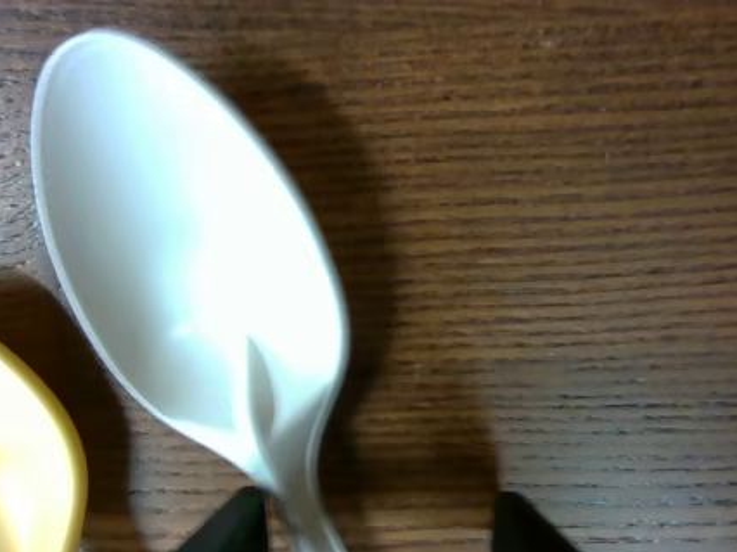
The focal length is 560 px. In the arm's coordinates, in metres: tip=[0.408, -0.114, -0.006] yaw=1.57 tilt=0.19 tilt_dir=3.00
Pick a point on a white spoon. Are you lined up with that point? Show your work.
White spoon: pixel (185, 244)
Going straight down, the gripper lands at: (377, 499)
Error right in the image ≈ -0.029 m
Error up in the image ≈ 0.046 m
Image right, in the arm's axes = (cos(yaw), sin(yaw)) = (cos(1.57), sin(1.57)) = (0.001, 1.000)
Image up, in the arm's axes = (-sin(yaw), cos(yaw)) = (-1.000, 0.001)
Move = error right · image right + error up · image up = -0.029 · (0.001, 1.000) + 0.046 · (-1.000, 0.001) = (-0.046, -0.029) m
Target = tip + move = (0.408, -0.114) + (-0.046, -0.029) = (0.362, -0.143) m
Distance to move = √((-0.046)² + (-0.029)²) = 0.054 m
Lined up (within 0.02 m)? 0.054 ≥ 0.02, so no
